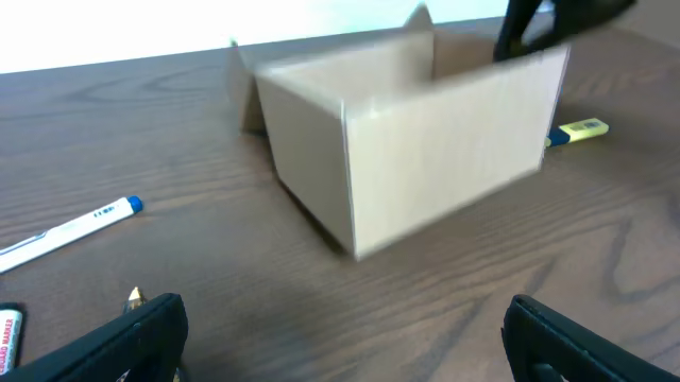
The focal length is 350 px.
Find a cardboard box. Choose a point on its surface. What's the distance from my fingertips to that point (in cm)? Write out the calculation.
Where the fingertips would meet: pixel (338, 313), depth ≈ 9.5 cm
Cardboard box: pixel (409, 122), depth ≈ 19.8 cm
Forward = object depth − fingertip depth = 19.8 − 9.5 = 10.3 cm
Right of the fingertips ≈ 4.0 cm
Down from the fingertips ≈ -7.3 cm
Straight-line distance = √(forward² + right² + down²) = √(10.3² + 4.0² + (-7.3)²) = 13.2 cm
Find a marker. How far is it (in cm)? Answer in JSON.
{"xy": [74, 229], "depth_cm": 26.8}
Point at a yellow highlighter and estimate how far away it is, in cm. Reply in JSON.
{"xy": [575, 132], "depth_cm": 41.4}
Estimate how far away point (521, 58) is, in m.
0.266
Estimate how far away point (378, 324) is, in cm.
24.1
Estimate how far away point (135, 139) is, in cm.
37.2
